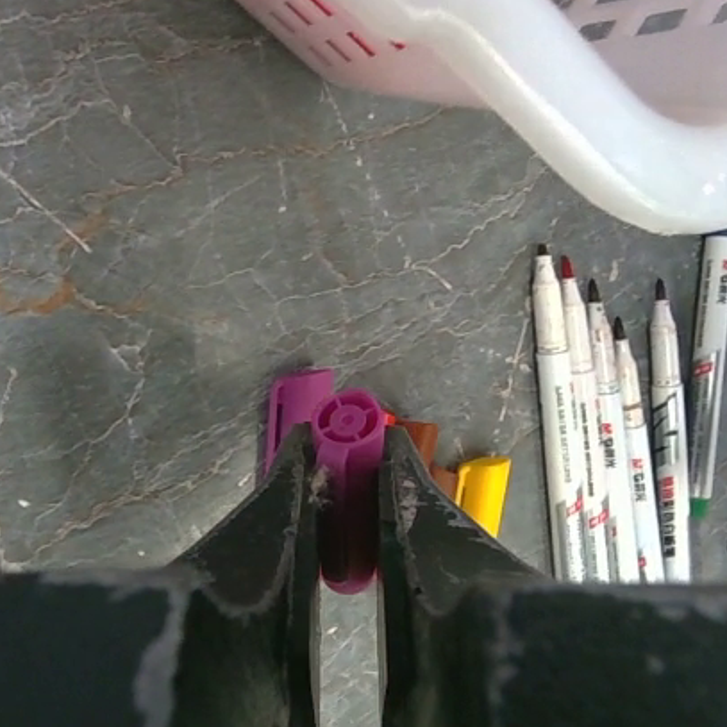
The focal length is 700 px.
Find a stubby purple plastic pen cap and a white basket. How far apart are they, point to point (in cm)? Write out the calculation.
Stubby purple plastic pen cap: pixel (349, 427), depth: about 11.7 cm
White basket: pixel (683, 66), depth: about 11.2 cm
Offset in the image plane: about 8.0 cm
Depth offset = 11.7 - 11.2 = 0.5 cm
Straight-line distance = sqrt(offset in the image plane^2 + depth offset^2) = sqrt(8.0^2 + 0.5^2) = 8.0 cm
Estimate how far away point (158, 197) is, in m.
0.159
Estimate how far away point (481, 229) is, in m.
0.201
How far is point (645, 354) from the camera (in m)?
0.237
